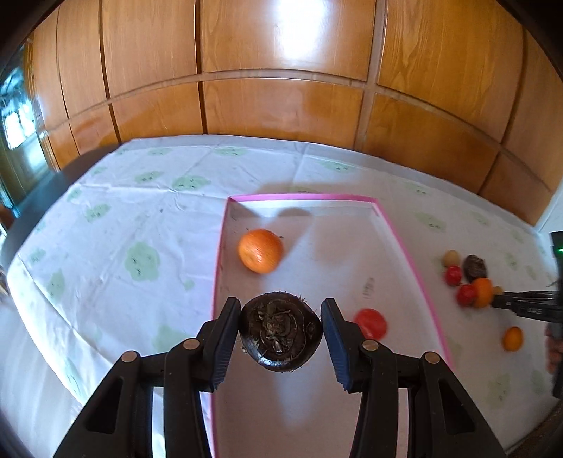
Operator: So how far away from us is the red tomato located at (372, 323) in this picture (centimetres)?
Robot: 15.4
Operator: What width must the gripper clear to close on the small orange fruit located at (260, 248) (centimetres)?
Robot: 4.0
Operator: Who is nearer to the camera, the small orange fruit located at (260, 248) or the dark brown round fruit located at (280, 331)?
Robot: dark brown round fruit
